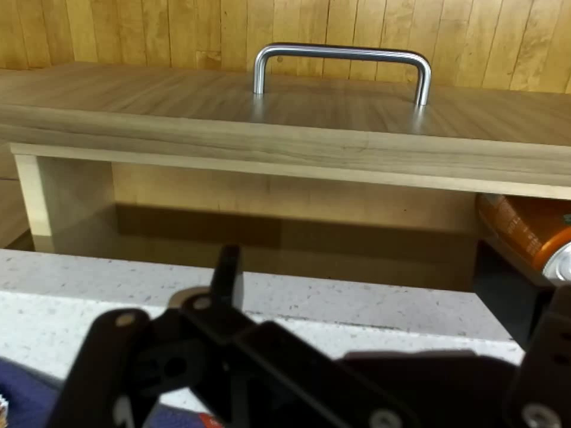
> what depth is the point at <294, 290> at
Around 8.8 in.
> what depth is the point at <404, 202> at
Around 13.3 in.
> what depth is the point at <194, 64> at
Around 38.9 in.
